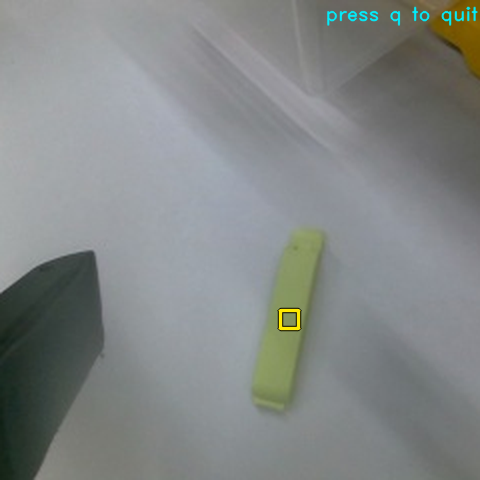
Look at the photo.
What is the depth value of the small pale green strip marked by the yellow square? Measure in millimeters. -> Close to 156mm.
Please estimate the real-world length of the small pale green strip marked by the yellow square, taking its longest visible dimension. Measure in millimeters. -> My estimate is 67mm.
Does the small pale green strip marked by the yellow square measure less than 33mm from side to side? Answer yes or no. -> yes
